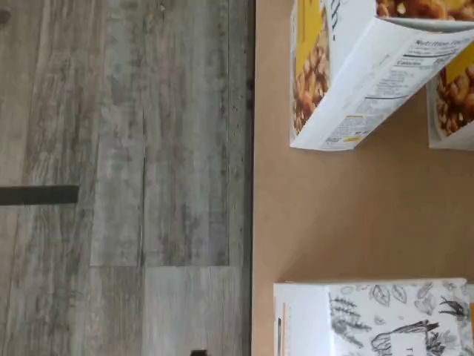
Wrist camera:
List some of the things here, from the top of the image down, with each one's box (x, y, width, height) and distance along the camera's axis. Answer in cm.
- white yellow snack box: [290, 0, 184, 151]; 24.4 cm
- white yellow snack box: [427, 43, 47, 108]; 37.3 cm
- white yellow snack box: [274, 279, 199, 77]; 19.2 cm

